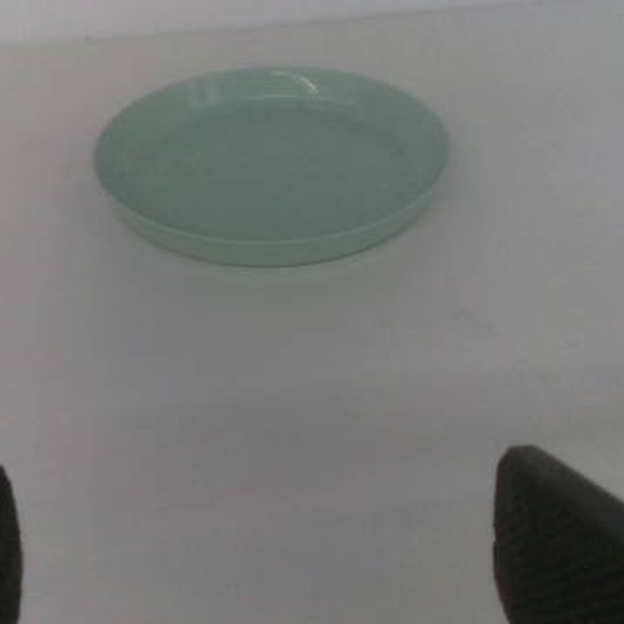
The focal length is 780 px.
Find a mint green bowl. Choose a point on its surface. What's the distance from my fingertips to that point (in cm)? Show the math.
Where the fingertips would meet: at (270, 504), depth ≈ 11.9 cm
Mint green bowl: at (273, 163), depth ≈ 43.3 cm
Ahead = object depth - fingertip depth = 43.3 - 11.9 = 31.4 cm
Right of the fingertips ≈ 1.1 cm
Down from the fingertips ≈ -11.3 cm
Distance = √(ahead² + right² + down²) = √(31.4² + 1.1² + (-11.3)²) = 33.4 cm
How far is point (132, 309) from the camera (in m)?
0.347
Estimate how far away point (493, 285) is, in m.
0.345
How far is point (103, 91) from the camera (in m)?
0.522
